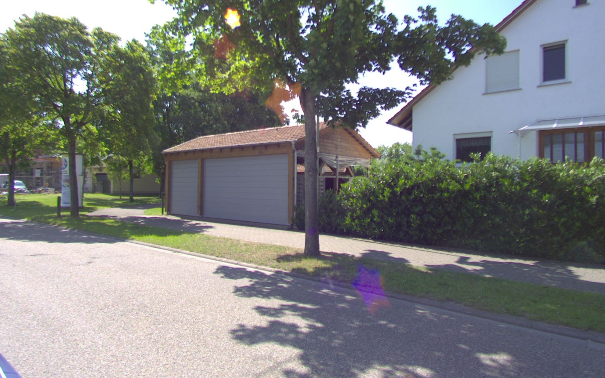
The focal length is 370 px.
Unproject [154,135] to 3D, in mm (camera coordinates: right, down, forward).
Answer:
(-7444, -2577, 17902)

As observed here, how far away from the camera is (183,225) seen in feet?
47.9

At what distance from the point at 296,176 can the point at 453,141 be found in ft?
19.9

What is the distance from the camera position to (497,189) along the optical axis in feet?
28.8

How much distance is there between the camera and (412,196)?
33.2 feet

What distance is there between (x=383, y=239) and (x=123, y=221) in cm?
1141

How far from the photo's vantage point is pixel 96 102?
1448cm

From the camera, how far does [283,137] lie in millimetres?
14191

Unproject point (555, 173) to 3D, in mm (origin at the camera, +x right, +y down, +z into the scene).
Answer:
(5472, -336, 8259)

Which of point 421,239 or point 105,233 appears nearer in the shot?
point 421,239

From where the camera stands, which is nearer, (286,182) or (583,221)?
(583,221)

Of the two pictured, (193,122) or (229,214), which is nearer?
(229,214)

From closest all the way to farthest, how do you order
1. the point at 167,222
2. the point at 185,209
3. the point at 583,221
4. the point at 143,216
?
the point at 583,221 < the point at 167,222 < the point at 185,209 < the point at 143,216

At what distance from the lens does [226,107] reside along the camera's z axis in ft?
102

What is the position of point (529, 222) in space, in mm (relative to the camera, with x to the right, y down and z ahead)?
(5036, 712, 8454)

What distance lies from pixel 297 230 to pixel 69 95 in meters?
12.4

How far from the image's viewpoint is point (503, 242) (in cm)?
867

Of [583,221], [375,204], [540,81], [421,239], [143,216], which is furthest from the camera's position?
[143,216]

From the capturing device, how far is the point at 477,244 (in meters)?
9.13

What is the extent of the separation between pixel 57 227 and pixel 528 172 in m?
15.3

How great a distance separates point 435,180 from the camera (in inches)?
383

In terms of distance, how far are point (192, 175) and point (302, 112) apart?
10666 millimetres

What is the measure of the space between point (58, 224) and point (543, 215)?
52.3 ft
